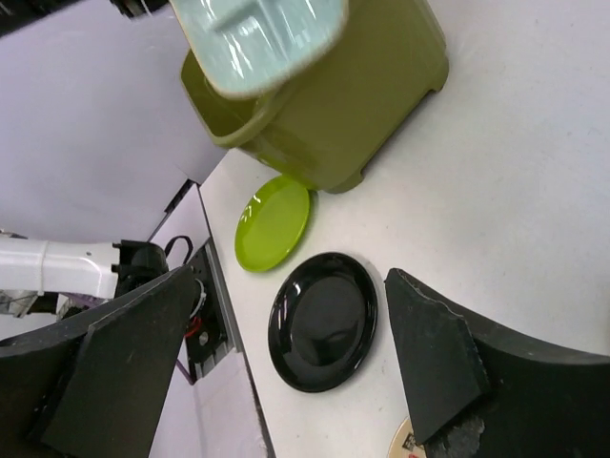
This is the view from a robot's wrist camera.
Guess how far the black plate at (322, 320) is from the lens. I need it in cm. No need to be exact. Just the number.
41
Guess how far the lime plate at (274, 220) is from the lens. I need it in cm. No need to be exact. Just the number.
55
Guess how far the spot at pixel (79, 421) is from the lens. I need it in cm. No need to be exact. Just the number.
7
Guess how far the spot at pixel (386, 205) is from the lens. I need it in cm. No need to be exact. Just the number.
42
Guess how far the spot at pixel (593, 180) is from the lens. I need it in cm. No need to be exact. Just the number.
29
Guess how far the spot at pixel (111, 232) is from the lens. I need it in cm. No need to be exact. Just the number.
83
